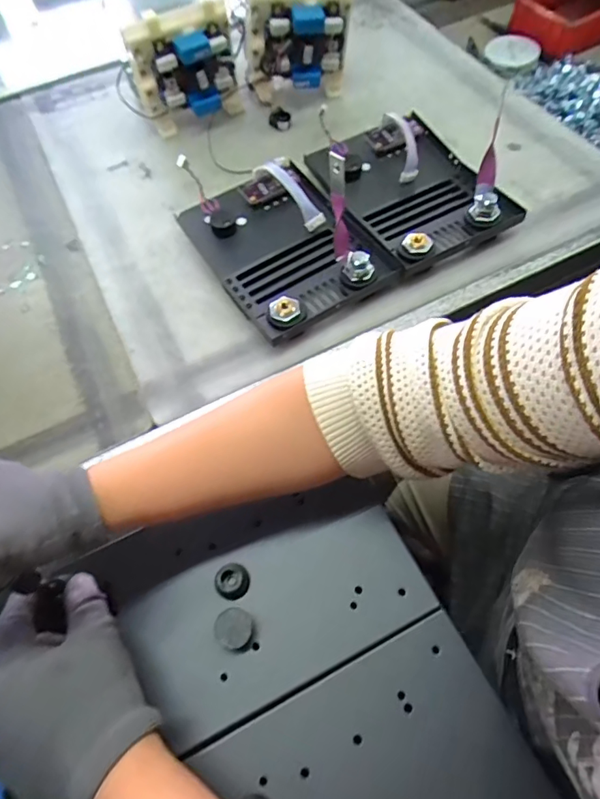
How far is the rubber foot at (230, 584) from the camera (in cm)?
35.3
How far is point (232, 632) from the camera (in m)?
0.333
